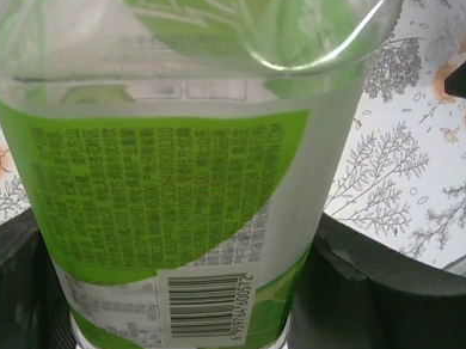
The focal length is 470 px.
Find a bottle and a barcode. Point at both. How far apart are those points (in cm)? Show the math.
Bottle: pixel (189, 133), depth ~ 6.2 cm
Barcode: pixel (206, 310), depth ~ 9.2 cm
Difference across the image ~ 3.6 cm
Depth difference = 9.2 - 6.2 = 3.0 cm
Total distance = sqrt(difference across the image**2 + depth difference**2) = sqrt(3.6**2 + 3.0**2) = 4.7 cm
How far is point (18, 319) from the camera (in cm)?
8.3
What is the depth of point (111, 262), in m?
0.08
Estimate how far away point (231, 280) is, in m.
0.09
